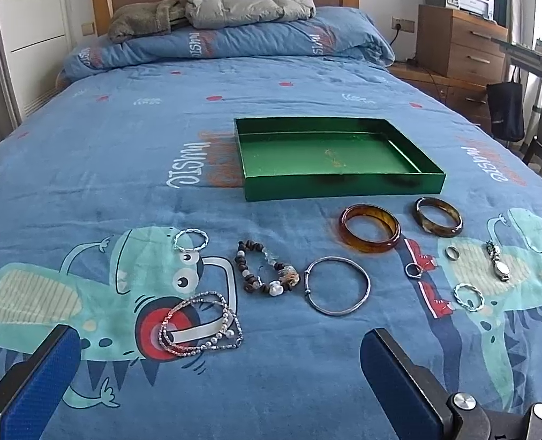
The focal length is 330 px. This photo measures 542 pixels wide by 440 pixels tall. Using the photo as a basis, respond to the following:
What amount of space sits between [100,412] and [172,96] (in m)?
0.80

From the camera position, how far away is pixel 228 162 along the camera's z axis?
19.81 inches

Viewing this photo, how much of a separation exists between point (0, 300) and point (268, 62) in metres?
1.23

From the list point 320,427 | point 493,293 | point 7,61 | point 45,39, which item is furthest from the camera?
point 45,39

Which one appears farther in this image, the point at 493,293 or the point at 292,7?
the point at 292,7

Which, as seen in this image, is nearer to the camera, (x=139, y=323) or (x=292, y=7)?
(x=139, y=323)

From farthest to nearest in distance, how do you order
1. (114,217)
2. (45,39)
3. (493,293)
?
(45,39)
(114,217)
(493,293)

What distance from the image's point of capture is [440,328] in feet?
0.91

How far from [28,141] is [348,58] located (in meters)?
1.35

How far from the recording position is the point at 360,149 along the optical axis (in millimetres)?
562

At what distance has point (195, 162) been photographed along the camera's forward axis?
502mm

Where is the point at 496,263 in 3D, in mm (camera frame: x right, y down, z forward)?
(294, 51, 349)

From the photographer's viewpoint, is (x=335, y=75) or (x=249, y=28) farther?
(x=249, y=28)

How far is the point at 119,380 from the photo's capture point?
0.23 metres

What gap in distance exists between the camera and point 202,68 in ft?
3.79

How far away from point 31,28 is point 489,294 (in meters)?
2.00

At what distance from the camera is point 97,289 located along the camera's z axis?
1.014ft

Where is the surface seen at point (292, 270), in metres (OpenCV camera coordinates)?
(0.022, 0.051, 0.329)

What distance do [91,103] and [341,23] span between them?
118.9 cm

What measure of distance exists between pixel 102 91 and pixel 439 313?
44.74 inches

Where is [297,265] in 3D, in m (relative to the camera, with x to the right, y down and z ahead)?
(0.028, 0.047, 0.344)

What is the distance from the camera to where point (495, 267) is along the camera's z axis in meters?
0.34

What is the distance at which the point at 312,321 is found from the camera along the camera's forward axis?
291 millimetres
